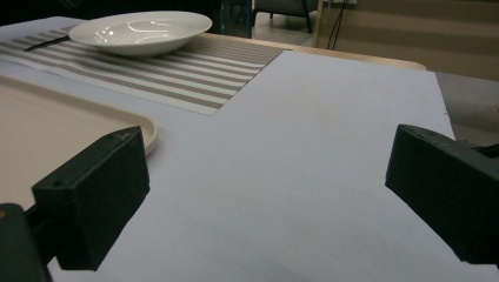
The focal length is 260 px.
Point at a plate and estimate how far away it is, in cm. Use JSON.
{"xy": [141, 29], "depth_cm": 46.3}
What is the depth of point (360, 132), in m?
0.233
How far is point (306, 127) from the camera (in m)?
0.239
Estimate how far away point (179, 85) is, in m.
0.312
